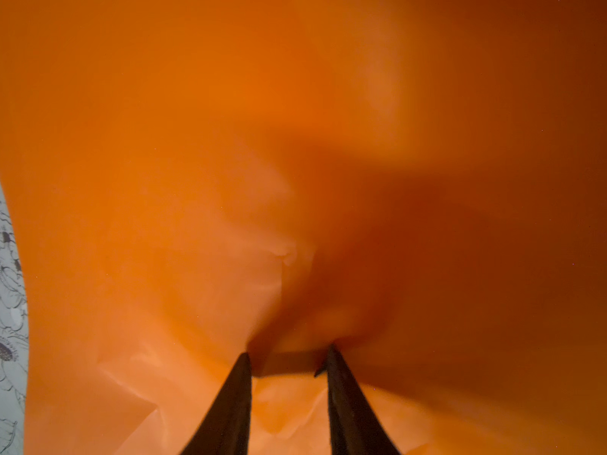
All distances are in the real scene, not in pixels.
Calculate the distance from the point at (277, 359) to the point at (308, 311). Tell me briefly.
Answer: Around 1 inch.
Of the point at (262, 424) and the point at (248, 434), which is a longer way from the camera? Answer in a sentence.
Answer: The farther one is the point at (262, 424).
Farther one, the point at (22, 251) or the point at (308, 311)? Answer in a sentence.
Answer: The point at (22, 251) is the farther one.
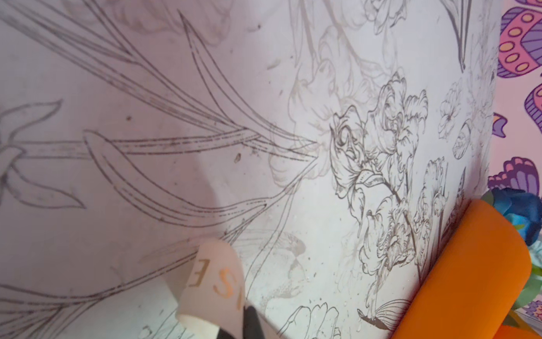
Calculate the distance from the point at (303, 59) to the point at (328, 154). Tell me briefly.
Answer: Around 2 inches.
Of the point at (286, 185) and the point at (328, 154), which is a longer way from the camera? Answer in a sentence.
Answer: The farther one is the point at (328, 154).
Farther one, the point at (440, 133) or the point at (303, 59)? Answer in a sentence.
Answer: The point at (440, 133) is the farther one.
